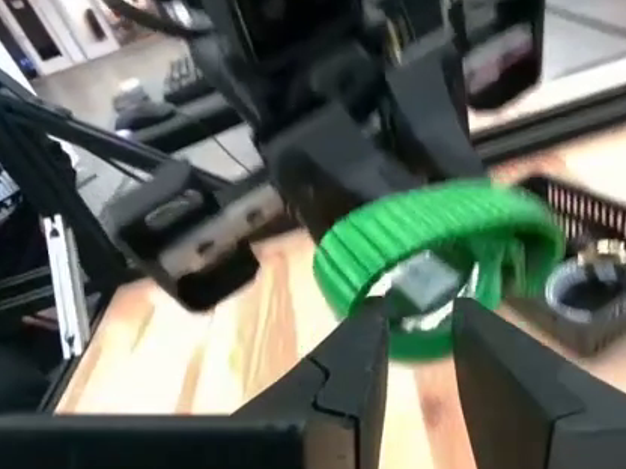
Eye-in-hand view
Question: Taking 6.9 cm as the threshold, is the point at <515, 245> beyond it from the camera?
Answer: Yes.

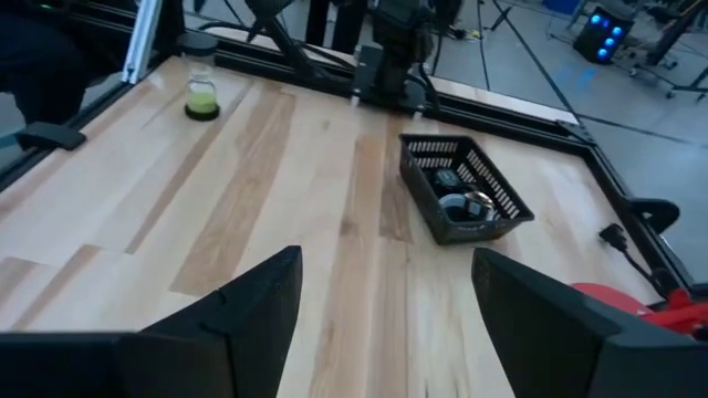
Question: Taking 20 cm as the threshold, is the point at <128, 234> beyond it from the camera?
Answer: Yes.

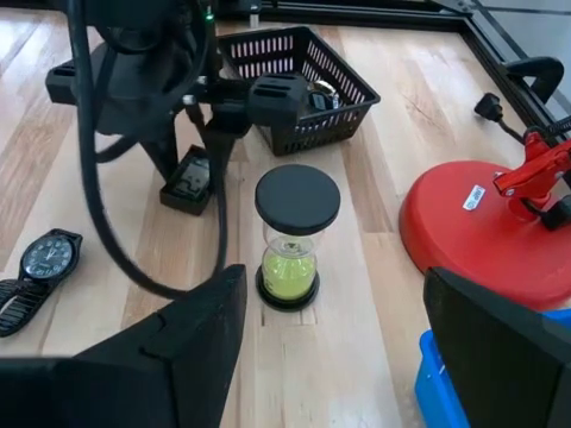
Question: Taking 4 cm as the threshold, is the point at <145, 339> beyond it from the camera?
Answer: Yes.

